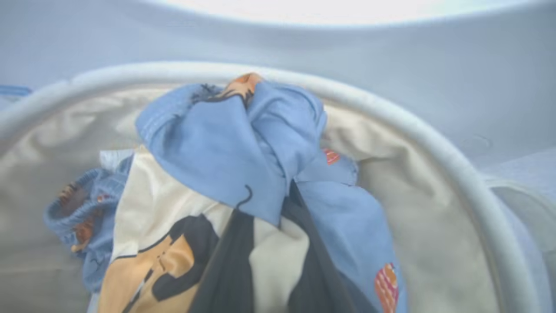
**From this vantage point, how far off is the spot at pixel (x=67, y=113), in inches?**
5.8 inches

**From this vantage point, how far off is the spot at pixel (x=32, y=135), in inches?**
5.6 inches

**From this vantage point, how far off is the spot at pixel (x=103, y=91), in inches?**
5.5 inches

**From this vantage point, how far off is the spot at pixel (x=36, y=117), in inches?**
5.4 inches

